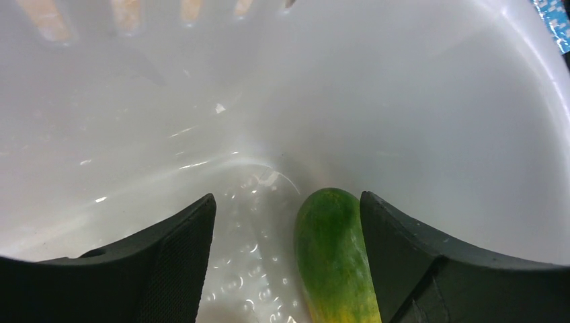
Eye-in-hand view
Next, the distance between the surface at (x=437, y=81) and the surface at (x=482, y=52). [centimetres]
1.6
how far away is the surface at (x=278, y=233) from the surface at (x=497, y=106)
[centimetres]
14.5
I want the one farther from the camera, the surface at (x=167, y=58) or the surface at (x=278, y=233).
surface at (x=278, y=233)
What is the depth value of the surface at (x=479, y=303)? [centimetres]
5.8
